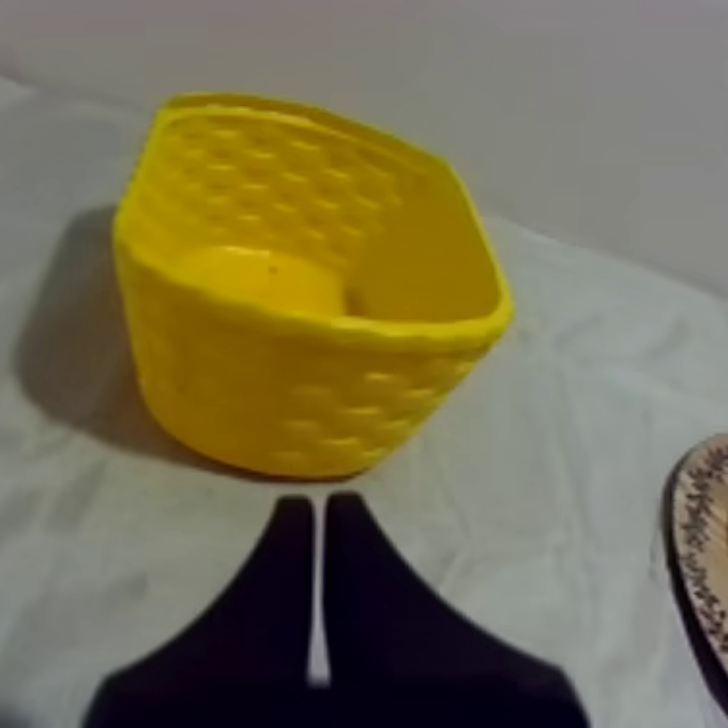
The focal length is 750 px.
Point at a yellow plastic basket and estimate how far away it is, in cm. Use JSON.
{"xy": [370, 279], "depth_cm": 51.5}
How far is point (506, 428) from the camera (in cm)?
46.4
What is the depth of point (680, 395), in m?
0.554
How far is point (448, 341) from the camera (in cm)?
31.6
